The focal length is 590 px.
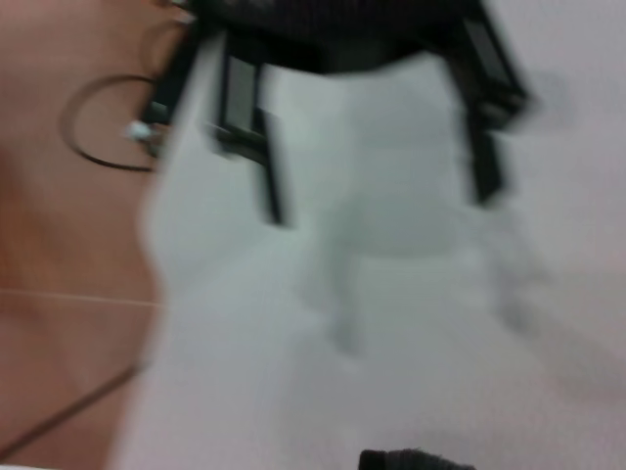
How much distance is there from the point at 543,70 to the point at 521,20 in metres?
0.052

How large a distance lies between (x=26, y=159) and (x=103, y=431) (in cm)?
70.0

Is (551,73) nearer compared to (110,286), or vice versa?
(551,73)

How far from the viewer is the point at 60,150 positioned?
139.1 cm

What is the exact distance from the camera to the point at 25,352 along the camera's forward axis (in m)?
1.098

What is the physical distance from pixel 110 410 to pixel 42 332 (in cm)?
21.8

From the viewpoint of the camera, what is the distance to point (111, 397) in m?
1.046

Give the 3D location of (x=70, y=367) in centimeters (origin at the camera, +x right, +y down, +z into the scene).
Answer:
(-44.9, 23.6, 107.9)

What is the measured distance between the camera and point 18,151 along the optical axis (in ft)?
4.585

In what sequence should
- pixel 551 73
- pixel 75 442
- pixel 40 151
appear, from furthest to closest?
1. pixel 40 151
2. pixel 75 442
3. pixel 551 73

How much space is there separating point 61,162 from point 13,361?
488mm

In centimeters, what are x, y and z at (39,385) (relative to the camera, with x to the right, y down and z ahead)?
(-49.7, 26.3, 106.2)

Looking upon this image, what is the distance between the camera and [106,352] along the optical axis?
109.5 centimetres

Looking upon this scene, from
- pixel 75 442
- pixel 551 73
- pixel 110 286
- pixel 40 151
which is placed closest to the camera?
pixel 551 73

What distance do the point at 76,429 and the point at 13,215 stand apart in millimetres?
521

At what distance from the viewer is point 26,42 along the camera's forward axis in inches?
64.41

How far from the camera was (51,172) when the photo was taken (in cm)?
135.2

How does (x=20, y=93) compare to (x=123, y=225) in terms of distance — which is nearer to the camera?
(x=123, y=225)

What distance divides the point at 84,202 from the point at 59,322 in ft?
0.955

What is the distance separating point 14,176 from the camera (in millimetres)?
1352

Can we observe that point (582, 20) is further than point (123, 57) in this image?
No

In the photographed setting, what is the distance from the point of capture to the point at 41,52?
160.8 centimetres

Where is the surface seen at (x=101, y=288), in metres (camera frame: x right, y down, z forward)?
(-0.430, 0.101, 1.172)
